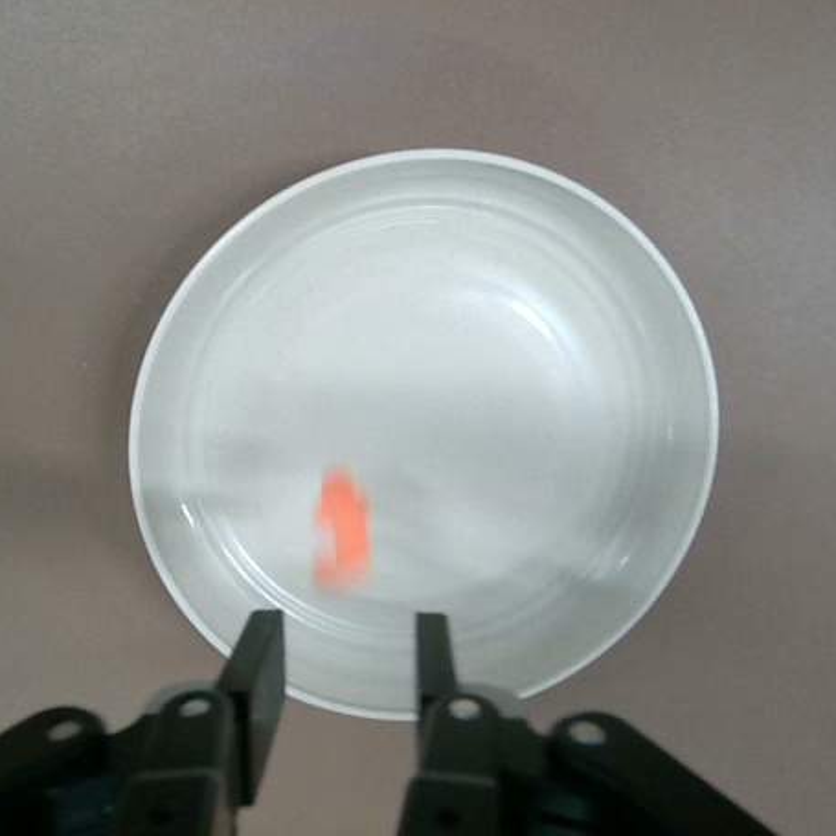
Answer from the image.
The orange letter is the target. Which way does the beige plate near (542, 361) have to move in the image to reach it, right or left?
A. left
B. right
Answer: A.
If the robot picked up the orange letter, which way would it have to carry it in the image to reach the beige plate near (542, 361), down or up?
A. down
B. up
Answer: B.
Does forward motion of 4 centimeters put the gripper's fingertips on the near side of the point level with the orange letter?
A. Yes
B. No
Answer: A.
